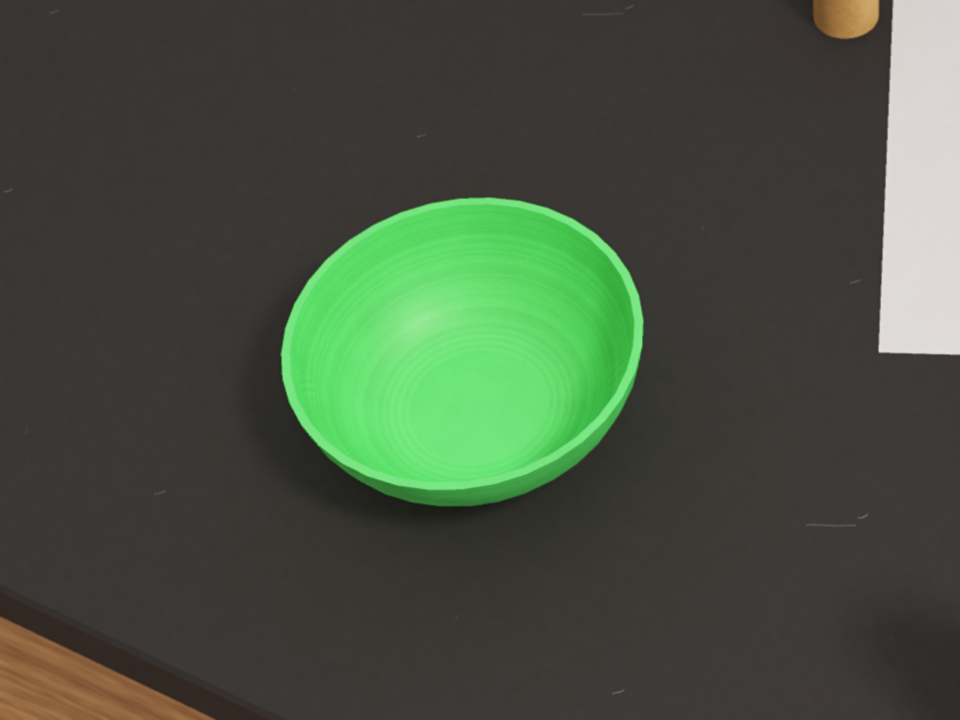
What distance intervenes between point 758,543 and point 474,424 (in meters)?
0.12

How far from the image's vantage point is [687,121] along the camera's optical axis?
92.6cm

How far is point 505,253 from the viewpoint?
2.830ft

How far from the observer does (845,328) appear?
852 mm

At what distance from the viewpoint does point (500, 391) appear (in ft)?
2.79

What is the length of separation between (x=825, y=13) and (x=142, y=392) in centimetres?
32.3

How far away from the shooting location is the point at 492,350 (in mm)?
864

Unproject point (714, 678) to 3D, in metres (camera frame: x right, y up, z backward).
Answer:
(0.081, -0.110, -0.771)

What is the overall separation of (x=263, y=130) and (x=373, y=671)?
27.1 centimetres

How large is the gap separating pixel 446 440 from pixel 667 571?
0.331ft

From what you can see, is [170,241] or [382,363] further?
[170,241]

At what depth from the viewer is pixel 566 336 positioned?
85.5 centimetres

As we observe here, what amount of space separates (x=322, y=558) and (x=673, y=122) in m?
0.24

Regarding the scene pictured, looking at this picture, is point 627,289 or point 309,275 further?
point 309,275

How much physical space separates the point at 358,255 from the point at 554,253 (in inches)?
2.94

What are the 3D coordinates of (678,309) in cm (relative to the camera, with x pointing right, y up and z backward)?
(7.7, 2.0, -86.8)

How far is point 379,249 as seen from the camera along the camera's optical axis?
0.86 meters

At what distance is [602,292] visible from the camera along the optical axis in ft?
2.76

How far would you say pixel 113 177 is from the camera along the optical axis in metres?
0.95

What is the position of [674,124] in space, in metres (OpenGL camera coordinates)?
(0.080, 0.097, -0.926)

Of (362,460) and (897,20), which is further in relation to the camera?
(897,20)
